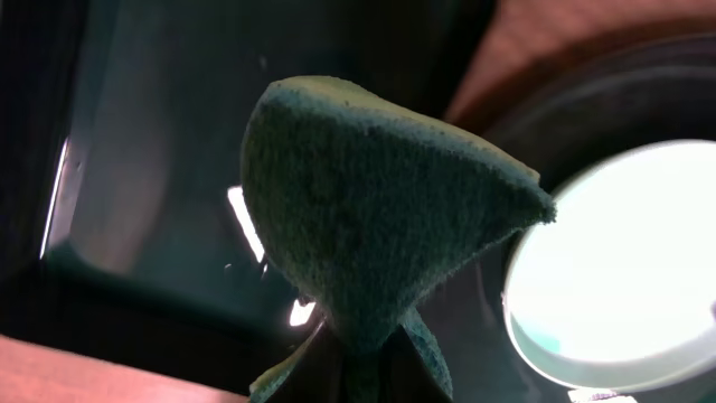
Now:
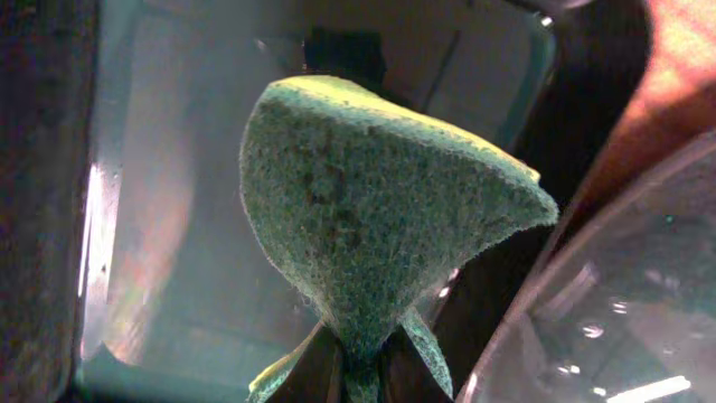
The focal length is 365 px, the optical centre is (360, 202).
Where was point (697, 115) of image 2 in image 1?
[567, 68]
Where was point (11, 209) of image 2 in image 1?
[12, 66]
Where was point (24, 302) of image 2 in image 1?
[11, 156]
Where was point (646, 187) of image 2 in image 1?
[527, 119]
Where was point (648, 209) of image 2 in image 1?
[532, 141]
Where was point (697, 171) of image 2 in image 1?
[567, 112]
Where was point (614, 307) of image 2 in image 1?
hidden
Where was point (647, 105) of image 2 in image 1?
[529, 55]
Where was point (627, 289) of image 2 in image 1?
hidden
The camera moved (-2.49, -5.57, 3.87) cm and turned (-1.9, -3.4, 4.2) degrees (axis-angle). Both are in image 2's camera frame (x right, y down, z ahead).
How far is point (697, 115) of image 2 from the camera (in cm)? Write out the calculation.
Same point in image 1: (567, 68)
Lens distortion: small
With the camera's turn undone = (567, 68) rotated by (1.9, 3.4, -4.2) degrees = (588, 32)
Parallax in x = 588 − 697 = -109 px
Pixels from centre = 588 − 360 = 228 px
Depth = (focal length × move right − pixels from centre × move ahead) / parallax = (365 × (-2.49) − 228 × 3.87) / (-109) = (-908.85 − 882.36) / (-109) = -1791.21 / (-109) = 16.4 cm
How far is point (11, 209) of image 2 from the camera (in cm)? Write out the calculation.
Same point in image 1: (12, 66)
Lens distortion: small
With the camera's turn undone = (12, 66) rotated by (1.9, 3.4, -4.2) degrees = (39, 84)
Parallax in y = 84 − 209 = -125 px
Pixels from centre = 84 − 202 = -118 px
Depth = (focal length × move down − pixels from centre × move ahead) / parallax = (365 × (-5.57) − (-118) × 3.87) / (-125) = (-2033.05 − (-456.66)) / (-125) = -1576.39 / (-125) = 12.6 cm
